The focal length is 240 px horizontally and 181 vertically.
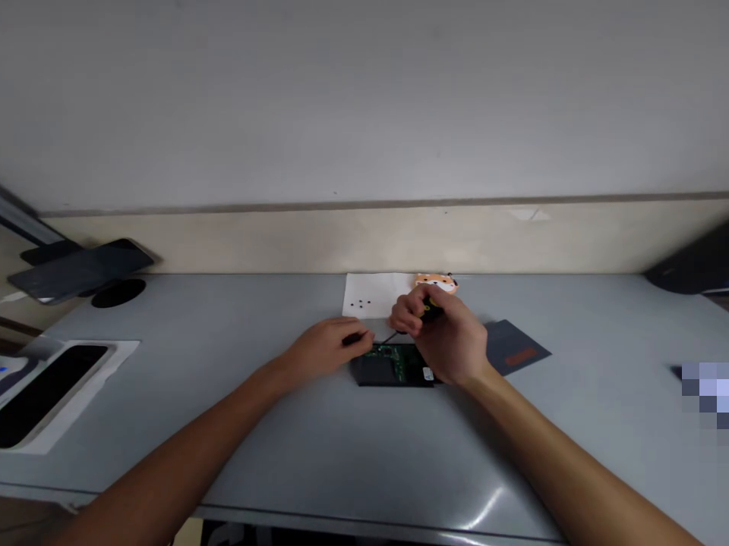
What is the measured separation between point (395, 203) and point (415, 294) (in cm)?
19.1

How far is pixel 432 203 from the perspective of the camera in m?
0.343

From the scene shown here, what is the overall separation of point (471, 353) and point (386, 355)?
14.6cm

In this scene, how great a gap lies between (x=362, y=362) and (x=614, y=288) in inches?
18.26

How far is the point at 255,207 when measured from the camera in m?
0.336

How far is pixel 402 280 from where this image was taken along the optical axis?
0.443m

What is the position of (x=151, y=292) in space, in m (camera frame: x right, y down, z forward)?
(-0.427, 0.051, 0.447)

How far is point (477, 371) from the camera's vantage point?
0.215 metres

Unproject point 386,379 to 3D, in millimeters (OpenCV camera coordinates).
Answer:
(26, 176, 304)

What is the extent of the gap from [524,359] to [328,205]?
1.207ft

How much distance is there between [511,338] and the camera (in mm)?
333

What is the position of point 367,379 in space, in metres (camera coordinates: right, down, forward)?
(0.002, 0.174, 0.300)

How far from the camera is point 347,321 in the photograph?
0.320 meters

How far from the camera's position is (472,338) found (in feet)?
0.682

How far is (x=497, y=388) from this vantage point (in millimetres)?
216

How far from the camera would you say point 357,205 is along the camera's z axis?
0.344m
